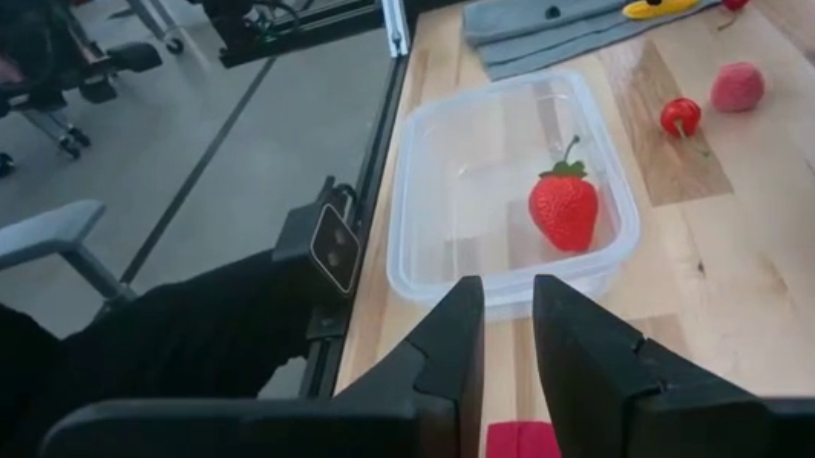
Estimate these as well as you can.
The gripper-frame vertical offset from the gripper line to the red cloth near <523, 448> comes out to 102 mm down.
With respect to the gripper tips, the lateral displacement of the red cloth near <523, 448> is 14 mm to the right.
In the pointing direction, the distance still to close between the jaws and the strawberry near <562, 199> is 158 mm.
The forward distance from the fingertips along the tool axis to the red cloth near <523, 448> is 55 mm.
Centering the tool tip on the strawberry near <562, 199> calls for a sideways translation of 44 mm to the right.
